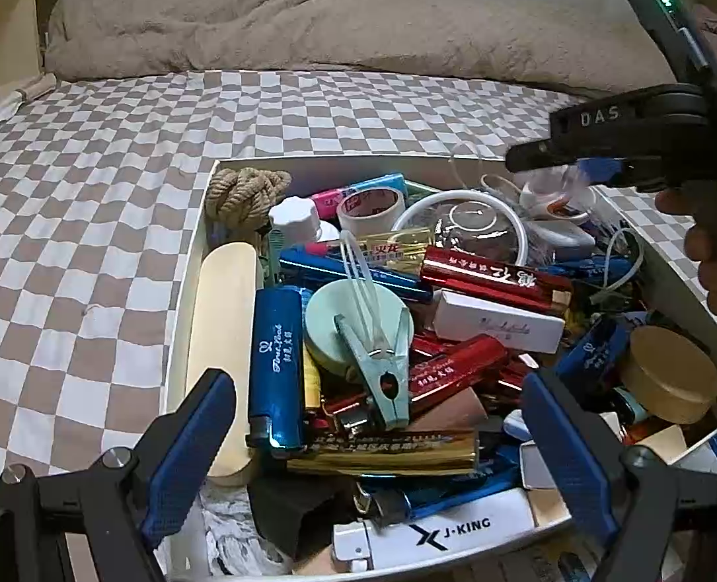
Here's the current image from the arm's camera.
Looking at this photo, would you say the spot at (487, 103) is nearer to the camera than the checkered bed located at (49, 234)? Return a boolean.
false

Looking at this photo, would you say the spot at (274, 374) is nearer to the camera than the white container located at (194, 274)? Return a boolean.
true

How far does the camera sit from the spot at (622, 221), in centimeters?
~26.2 centimeters

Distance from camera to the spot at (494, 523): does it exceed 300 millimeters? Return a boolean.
false

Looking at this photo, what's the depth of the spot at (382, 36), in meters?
~0.789 meters

